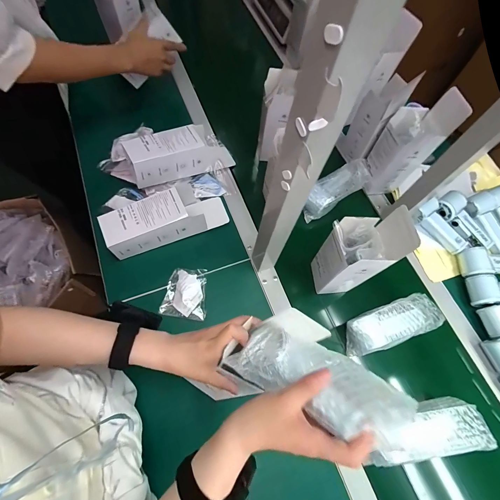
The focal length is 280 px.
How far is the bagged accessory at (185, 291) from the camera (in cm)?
56.6
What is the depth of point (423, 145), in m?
0.574
